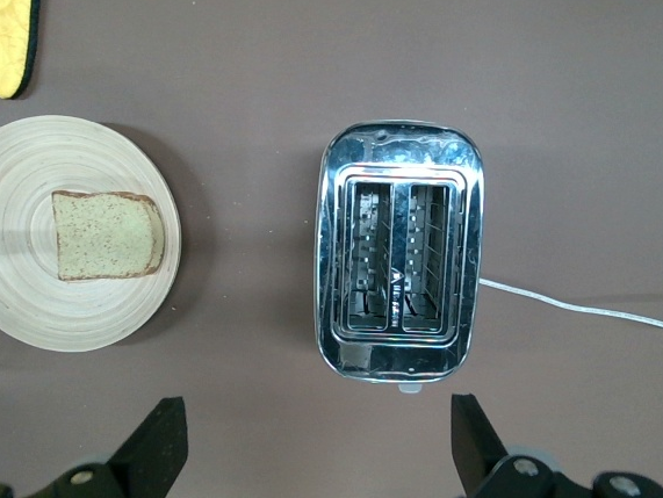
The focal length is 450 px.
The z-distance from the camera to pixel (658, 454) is 61.5 centimetres.
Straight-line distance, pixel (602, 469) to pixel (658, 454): 8.1 centimetres.
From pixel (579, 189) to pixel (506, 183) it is 9.7 centimetres.
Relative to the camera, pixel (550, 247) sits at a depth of 58.4 centimetres.
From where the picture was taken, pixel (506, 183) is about 57.7 centimetres away.
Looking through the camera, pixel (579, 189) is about 57.3 centimetres away.
